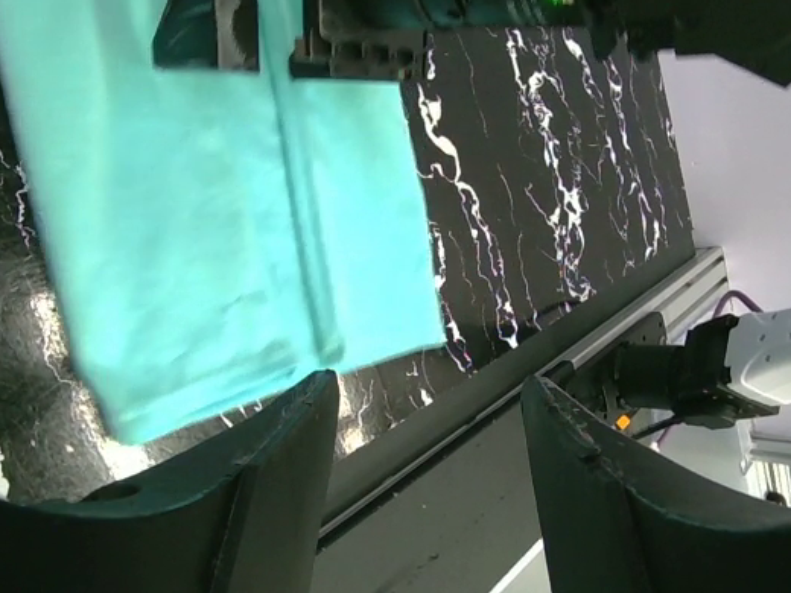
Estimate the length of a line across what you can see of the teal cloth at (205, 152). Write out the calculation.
Actual size: about 22.3 cm
Edges: (33, 198), (401, 102)
Size in pixels = sqrt((401 - 33)^2 + (198 - 102)^2) = 380 px
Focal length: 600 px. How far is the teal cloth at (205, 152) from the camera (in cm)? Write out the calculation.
Depth = focal length * actual size / size in pixels = 600 * 22.3 / 380 = 35.2 cm
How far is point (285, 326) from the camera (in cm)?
34.8
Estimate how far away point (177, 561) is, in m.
0.061
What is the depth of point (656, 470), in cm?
8.8
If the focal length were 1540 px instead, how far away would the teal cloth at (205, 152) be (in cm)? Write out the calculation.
Depth = focal length * actual size / size in pixels = 1540 * 22.3 / 380 = 90.4 cm
